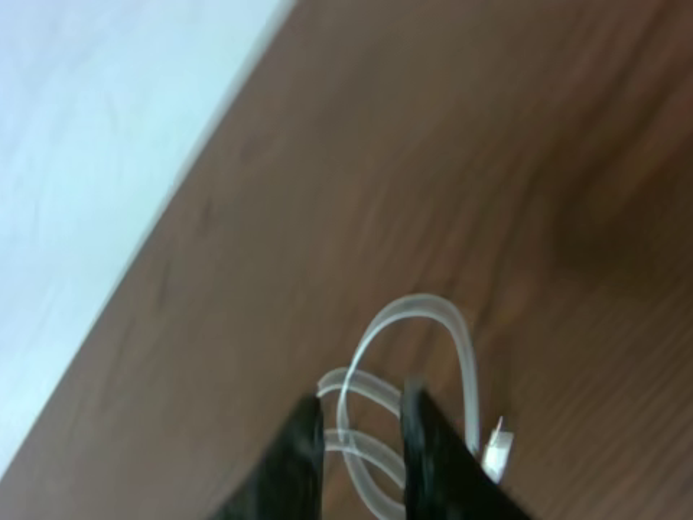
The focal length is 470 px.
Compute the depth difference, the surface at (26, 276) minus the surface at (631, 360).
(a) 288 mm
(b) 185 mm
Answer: a
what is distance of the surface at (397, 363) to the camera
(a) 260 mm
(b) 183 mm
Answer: a
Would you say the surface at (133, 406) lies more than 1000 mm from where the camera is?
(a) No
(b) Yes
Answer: a
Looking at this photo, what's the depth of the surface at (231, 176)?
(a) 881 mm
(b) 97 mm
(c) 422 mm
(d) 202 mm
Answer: c
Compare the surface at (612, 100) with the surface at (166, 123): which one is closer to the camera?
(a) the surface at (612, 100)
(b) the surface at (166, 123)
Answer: a
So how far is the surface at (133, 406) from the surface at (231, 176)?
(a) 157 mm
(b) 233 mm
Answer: b
